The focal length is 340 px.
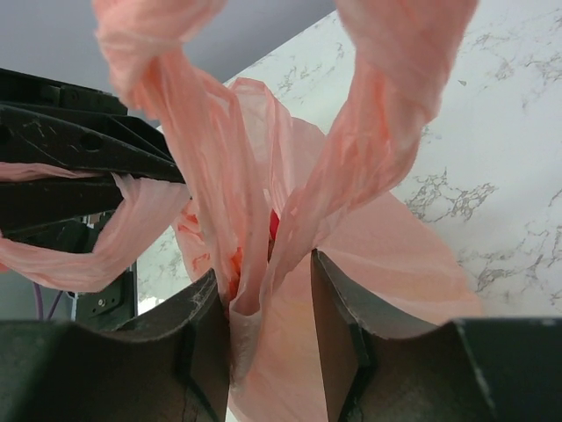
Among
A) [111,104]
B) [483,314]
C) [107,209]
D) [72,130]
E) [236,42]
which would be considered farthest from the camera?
[236,42]

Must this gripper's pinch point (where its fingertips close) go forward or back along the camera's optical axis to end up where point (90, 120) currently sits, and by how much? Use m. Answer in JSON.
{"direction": "forward", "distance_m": 0.020}

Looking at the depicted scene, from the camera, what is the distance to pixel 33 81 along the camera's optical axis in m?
0.16

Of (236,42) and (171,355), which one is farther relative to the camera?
(236,42)

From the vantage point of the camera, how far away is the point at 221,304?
0.343ft

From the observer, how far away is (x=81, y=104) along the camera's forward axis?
6.68 inches

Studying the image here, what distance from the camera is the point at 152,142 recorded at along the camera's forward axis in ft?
0.65

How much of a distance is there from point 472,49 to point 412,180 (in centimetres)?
20.0

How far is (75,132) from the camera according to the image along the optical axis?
0.461 ft

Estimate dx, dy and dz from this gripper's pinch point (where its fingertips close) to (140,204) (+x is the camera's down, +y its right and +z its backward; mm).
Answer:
(-24, -63, -11)

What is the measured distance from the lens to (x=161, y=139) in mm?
202

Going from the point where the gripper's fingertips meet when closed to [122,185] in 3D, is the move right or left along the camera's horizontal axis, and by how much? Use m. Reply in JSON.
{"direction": "left", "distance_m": 0.071}

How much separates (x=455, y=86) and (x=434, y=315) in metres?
0.28

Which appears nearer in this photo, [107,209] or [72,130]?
[72,130]

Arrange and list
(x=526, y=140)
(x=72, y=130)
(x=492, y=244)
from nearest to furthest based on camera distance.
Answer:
(x=72, y=130)
(x=492, y=244)
(x=526, y=140)

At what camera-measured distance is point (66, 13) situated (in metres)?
0.55

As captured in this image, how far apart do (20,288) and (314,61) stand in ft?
2.21

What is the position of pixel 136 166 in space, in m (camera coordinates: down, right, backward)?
(-0.021, -0.067, -0.159)

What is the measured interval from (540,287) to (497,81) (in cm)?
24.5

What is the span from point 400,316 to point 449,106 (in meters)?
0.41

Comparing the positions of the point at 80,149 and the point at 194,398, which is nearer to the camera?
the point at 194,398

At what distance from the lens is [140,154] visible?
0.16 metres

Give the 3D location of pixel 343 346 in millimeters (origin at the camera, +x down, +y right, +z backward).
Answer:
(31, 15, -79)

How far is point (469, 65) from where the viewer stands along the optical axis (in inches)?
16.77

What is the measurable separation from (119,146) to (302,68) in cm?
47.9

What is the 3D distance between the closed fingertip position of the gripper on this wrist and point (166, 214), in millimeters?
60

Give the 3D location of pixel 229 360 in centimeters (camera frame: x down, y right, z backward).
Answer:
(5.3, -1.8, -12.3)
